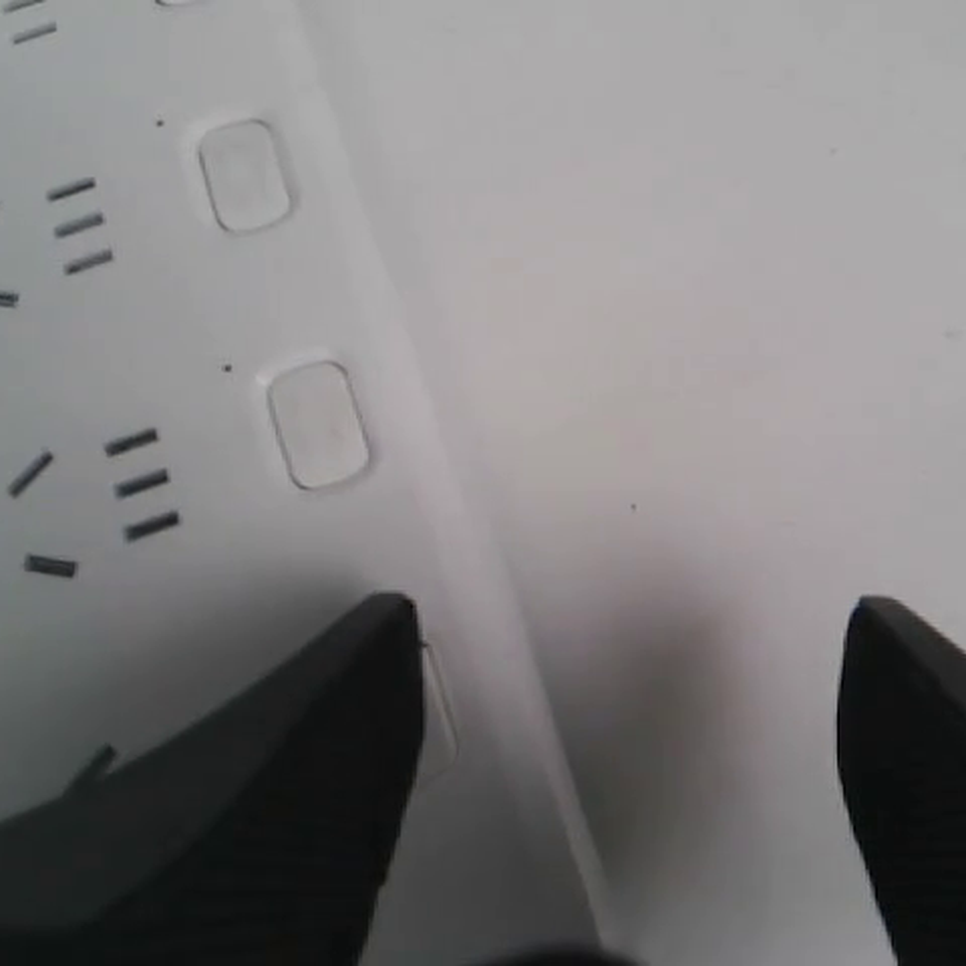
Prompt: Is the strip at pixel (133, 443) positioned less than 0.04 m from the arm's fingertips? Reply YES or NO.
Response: NO

